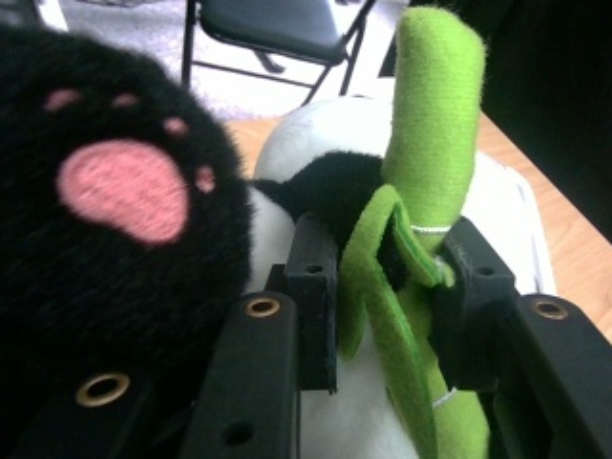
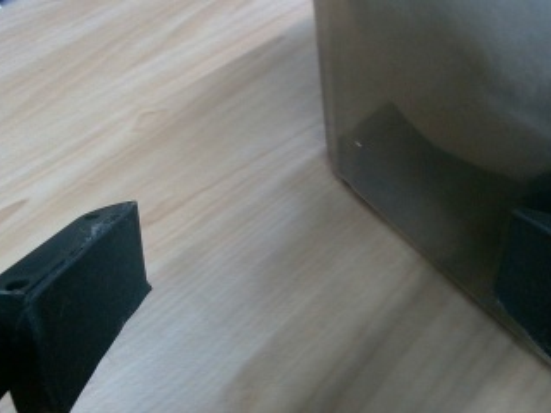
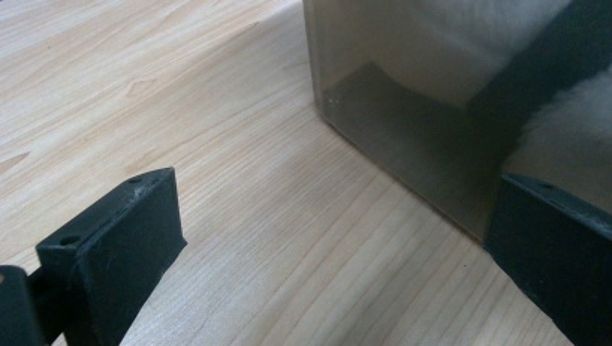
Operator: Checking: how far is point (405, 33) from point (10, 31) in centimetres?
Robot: Approx. 31.4 centimeters
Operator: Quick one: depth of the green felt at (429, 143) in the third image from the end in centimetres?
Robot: Approx. 8.2 centimeters
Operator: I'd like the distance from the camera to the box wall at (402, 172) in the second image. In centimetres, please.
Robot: Approx. 13.2 centimeters
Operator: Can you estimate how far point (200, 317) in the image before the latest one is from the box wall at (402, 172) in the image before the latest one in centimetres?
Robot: Approx. 9.5 centimeters
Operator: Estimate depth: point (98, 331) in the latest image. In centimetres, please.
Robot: Approx. 6.2 centimeters
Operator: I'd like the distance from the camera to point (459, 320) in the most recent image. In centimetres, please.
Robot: Approx. 13.0 centimeters
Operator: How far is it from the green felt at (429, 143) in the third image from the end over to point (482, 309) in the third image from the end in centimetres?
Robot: Approx. 3.4 centimeters
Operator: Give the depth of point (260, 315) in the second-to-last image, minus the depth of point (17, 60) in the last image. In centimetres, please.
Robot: -8.7 centimeters
